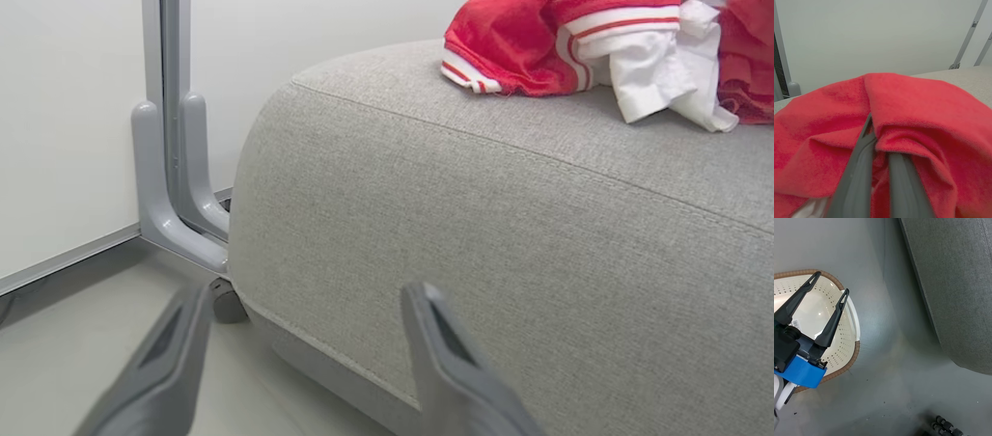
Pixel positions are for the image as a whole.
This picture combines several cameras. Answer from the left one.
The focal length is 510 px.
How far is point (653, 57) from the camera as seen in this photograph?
340mm

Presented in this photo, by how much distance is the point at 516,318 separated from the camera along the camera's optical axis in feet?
1.115

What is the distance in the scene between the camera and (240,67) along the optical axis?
741 millimetres

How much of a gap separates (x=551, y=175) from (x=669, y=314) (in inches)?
4.05

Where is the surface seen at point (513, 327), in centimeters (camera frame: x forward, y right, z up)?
(34.2, 8.4, -7.3)

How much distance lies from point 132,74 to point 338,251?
0.372m

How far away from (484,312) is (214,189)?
557 mm

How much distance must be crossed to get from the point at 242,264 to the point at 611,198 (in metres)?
0.322

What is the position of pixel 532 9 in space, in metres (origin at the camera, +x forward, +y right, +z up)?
(0.365, 0.096, 0.140)

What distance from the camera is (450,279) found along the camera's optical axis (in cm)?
35.8

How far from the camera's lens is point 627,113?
34.6 centimetres

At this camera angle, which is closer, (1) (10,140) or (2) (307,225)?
(2) (307,225)

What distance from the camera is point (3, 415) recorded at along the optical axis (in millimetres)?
443

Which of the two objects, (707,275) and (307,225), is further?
(307,225)

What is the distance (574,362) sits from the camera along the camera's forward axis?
328mm

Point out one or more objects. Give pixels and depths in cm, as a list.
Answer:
- red clothing [550,17]: 36.3 cm

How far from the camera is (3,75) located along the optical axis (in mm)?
448

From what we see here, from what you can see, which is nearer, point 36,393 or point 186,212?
point 36,393
